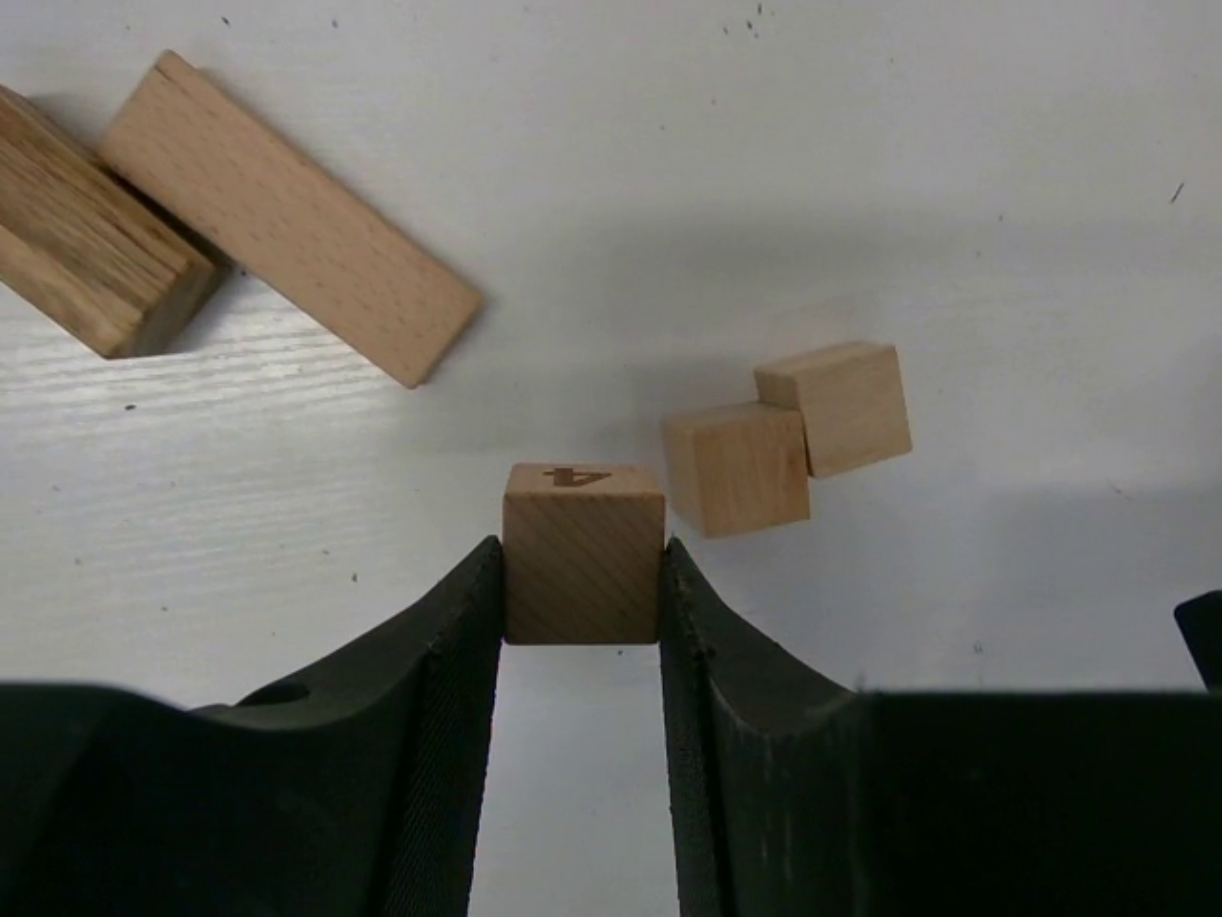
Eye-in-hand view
1. Which object has less sideways clearance from the picture's left border, the long pale block at pixel <180, 138> or the cube at pixel <583, 526>?
(A) the cube (B) the long pale block
(B) the long pale block
2. Would the centre of the photo get closer to the long pale block at pixel <180, 138> if the long pale block at pixel <180, 138> were nudged slightly rightward?
(A) yes (B) no
(A) yes
